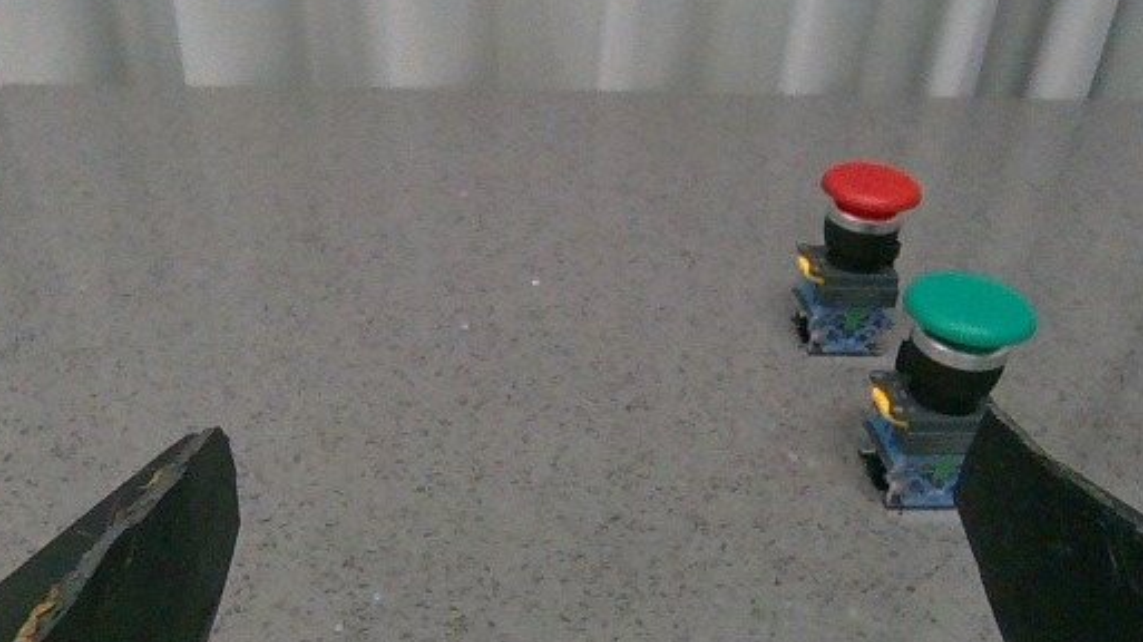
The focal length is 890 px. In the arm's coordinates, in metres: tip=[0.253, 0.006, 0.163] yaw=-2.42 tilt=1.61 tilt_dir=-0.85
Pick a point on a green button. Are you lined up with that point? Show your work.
Green button: pixel (948, 411)
Spot straight below the gripper: below the picture
Gap right in the picture ≈ 0.137 m
Gap up in the picture ≈ 0.151 m
Picture right, in the arm's axes = (cos(yaw), sin(yaw)) = (cos(-2.42), sin(-2.42)) = (-0.751, -0.661)
Picture up, in the arm's axes = (-sin(yaw), cos(yaw)) = (0.661, -0.751)
Move = gap right × picture right + gap up × picture up = 0.137 × (-0.751, -0.661) + 0.151 × (0.661, -0.751) = (-0.003, -0.204) m
Target = tip + move = (0.253, 0.006) + (-0.003, -0.204) = (0.250, -0.198) m
Distance to move = √((-0.003)² + (-0.204)²) = 0.204 m
Lined up (within 0.02 m)? 0.204 ≥ 0.02, so no
